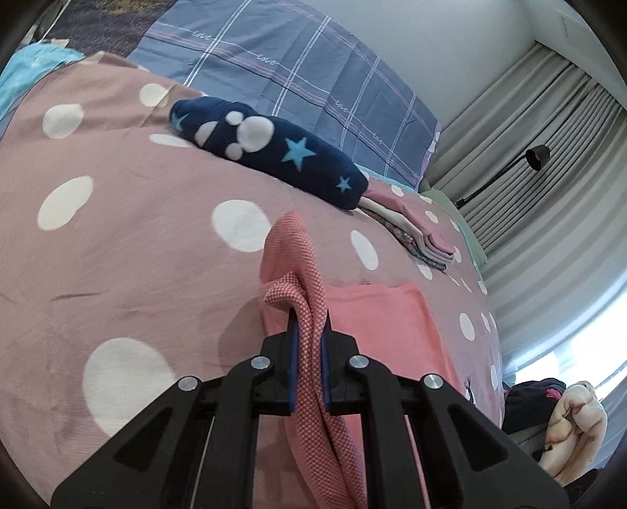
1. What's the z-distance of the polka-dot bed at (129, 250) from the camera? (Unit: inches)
It's 6.0 inches away.
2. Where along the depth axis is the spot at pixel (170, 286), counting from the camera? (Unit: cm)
It's about 15.8 centimeters away.
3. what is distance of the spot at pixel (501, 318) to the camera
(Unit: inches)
Somewhere near 39.9 inches.
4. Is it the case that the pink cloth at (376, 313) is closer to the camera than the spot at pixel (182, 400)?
no
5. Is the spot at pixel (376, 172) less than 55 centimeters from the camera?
no
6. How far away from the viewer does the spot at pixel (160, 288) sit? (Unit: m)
It's about 0.151 meters away.
